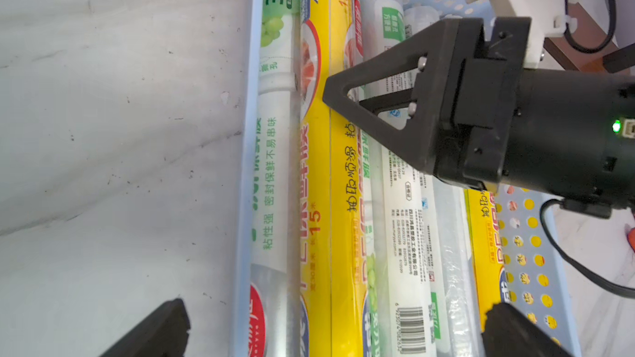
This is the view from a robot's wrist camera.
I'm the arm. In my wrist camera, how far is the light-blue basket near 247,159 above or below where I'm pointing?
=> Move 0.008 metres up.
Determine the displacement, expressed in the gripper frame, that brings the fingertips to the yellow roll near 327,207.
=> You'd move 0.008 metres left, 0.023 metres down and 0.082 metres forward.
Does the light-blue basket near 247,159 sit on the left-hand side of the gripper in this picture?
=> Yes.
